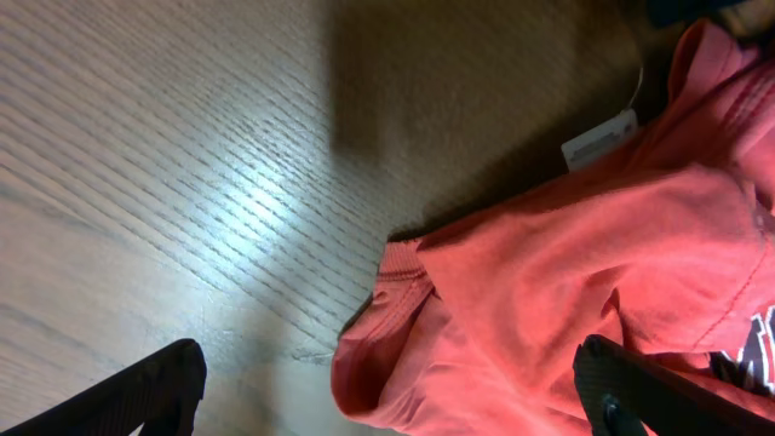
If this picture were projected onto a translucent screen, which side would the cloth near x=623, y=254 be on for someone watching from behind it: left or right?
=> left
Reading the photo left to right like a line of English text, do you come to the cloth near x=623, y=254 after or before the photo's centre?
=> after
